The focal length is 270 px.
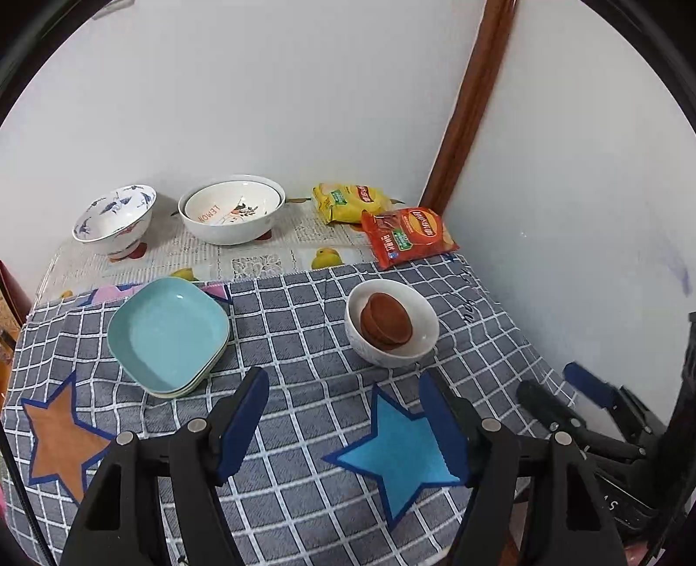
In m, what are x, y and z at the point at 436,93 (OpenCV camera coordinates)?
(0.219, -0.475, 0.520)

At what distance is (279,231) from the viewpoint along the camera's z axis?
0.493 metres

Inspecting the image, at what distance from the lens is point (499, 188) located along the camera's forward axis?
1.797 feet

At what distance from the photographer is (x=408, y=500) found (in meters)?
0.215

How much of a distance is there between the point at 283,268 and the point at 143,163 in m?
0.378

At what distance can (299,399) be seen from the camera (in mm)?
268

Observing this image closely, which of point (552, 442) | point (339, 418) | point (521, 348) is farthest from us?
point (521, 348)

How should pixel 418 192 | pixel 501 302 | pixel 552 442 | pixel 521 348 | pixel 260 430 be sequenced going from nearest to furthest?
pixel 552 442, pixel 260 430, pixel 521 348, pixel 501 302, pixel 418 192

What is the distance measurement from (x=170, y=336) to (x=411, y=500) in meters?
0.343

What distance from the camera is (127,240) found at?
33.0 centimetres

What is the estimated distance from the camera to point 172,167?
42.2 centimetres

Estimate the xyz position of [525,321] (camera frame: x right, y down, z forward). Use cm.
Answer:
(41.9, 8.1, 52.9)

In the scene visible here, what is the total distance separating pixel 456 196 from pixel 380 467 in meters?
0.681

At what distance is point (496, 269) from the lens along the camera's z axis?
599mm

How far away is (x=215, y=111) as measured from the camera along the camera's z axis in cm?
39.1

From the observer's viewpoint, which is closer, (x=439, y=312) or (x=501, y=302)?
(x=439, y=312)

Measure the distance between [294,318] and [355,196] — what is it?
1.039ft

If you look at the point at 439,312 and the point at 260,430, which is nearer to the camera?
the point at 260,430

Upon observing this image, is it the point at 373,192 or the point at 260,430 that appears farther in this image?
the point at 373,192

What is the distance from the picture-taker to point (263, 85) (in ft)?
1.298

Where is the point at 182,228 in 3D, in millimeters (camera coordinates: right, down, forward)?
(-319, -111, 444)

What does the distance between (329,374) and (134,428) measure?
0.245 m

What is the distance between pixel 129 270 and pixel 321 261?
1.117 feet
